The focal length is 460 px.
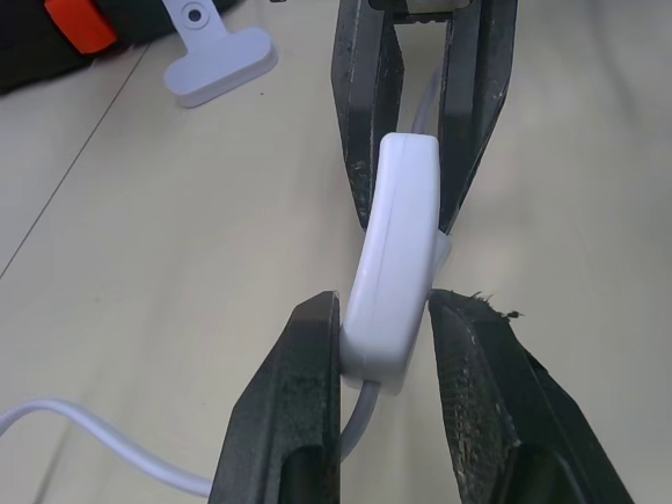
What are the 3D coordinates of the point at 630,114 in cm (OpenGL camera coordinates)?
(13.5, 6.3, -20.4)

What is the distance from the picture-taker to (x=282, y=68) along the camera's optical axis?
29.9 cm

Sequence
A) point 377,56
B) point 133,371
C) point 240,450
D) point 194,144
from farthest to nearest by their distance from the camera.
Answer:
point 194,144, point 133,371, point 377,56, point 240,450

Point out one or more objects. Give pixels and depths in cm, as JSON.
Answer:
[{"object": "switch", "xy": [392, 248], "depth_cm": 8.8}]

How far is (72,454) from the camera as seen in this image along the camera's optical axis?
0.611 ft

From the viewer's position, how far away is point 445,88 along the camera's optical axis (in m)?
0.113

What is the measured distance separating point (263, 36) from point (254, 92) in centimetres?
4.1

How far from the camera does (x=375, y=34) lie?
117 millimetres

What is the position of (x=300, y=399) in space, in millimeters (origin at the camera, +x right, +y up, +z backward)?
(-5, -21, -65)

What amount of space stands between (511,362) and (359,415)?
32 millimetres

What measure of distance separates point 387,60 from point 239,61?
0.659ft

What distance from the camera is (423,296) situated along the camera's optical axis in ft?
0.282

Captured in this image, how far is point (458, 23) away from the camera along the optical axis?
0.114m

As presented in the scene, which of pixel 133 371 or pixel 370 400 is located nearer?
pixel 370 400

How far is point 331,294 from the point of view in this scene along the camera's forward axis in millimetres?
87

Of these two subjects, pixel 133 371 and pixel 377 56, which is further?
pixel 133 371

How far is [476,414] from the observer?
0.228ft

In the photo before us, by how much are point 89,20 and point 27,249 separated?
164mm
